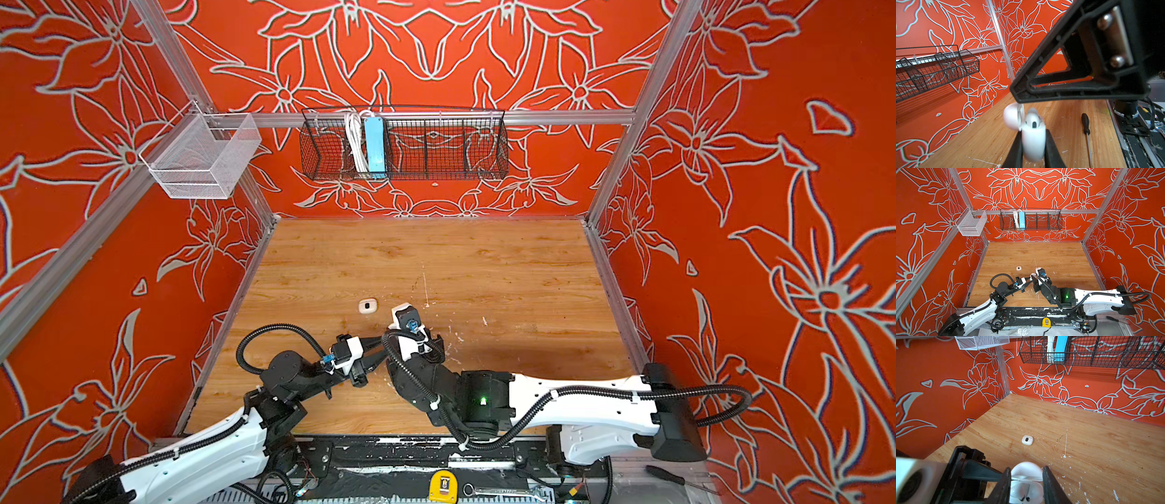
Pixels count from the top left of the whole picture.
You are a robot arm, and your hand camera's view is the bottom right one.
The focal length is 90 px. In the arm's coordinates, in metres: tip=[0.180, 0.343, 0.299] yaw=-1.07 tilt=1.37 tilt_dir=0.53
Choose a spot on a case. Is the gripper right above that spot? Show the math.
Case: pixel (1027, 471)
Where the gripper would land: (1029, 483)
Offset right in the picture ≈ -0.001 m
Offset up in the picture ≈ 0.009 m
Picture right, in the arm's axes = (cos(yaw), sin(yaw)) = (cos(-1.07), sin(-1.07)) = (0.480, -0.877)
Picture up, in the arm's axes = (-sin(yaw), cos(yaw)) = (0.877, 0.480)
Move = offset right · picture right + offset up · picture up = -0.001 · (0.480, -0.877) + 0.009 · (0.877, 0.480) = (0.007, 0.005) m
Target = tip + move = (0.180, 0.343) + (0.007, 0.005) = (0.187, 0.348) m
Distance to move = √(0.007² + 0.005²) = 0.009 m
Lined up (within 0.02 m)? 0.009 < 0.02, so yes
